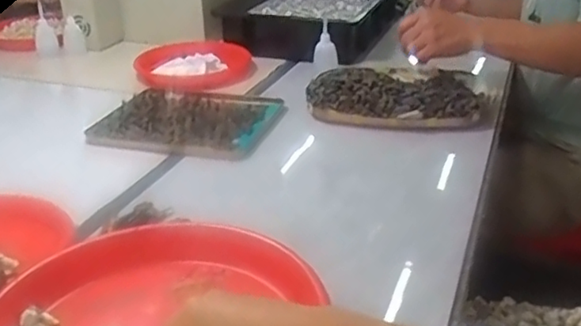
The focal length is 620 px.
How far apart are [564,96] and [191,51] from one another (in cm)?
77.0

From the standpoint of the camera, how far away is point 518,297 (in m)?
0.782

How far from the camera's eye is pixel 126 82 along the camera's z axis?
1425mm

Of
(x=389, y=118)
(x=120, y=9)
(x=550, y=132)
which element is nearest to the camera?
(x=389, y=118)

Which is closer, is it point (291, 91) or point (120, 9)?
point (291, 91)

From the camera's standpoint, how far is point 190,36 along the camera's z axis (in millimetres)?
1381

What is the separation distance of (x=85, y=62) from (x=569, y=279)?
1089 mm

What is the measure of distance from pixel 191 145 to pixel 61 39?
61.9 cm

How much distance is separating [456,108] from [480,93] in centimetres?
10.9

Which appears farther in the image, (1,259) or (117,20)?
(117,20)

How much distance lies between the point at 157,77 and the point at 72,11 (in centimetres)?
35.2

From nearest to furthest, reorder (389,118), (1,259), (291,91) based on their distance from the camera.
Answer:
(1,259), (389,118), (291,91)

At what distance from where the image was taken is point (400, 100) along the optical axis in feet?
3.172

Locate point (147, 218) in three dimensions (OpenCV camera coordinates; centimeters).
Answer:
(-16.5, 6.4, 71.5)

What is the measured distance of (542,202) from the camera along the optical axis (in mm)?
1153

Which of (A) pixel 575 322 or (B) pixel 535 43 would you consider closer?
(A) pixel 575 322

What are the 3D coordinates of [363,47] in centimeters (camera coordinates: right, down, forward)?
(16.3, -25.8, 138.2)

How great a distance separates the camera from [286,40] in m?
1.368

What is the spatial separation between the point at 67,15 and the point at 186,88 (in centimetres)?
42.0

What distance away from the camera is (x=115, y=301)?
0.590m

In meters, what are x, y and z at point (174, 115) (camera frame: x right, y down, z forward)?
(-0.190, -0.077, 1.018)

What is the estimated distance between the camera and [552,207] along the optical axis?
1.160 m

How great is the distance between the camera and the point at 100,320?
579mm
